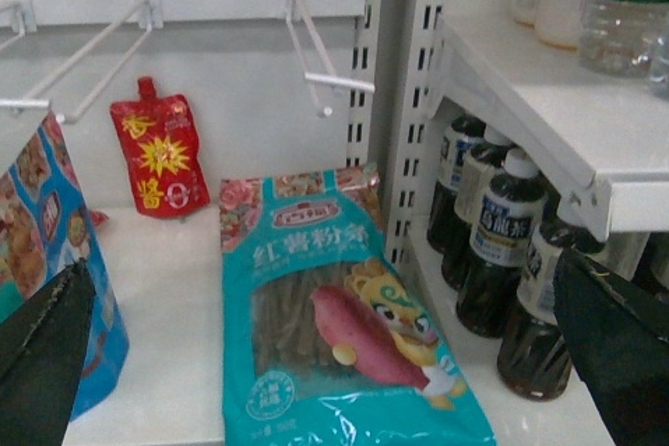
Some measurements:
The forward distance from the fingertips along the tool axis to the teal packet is 0.278 m.
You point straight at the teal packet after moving 0.051 m to the right and 0.302 m down.
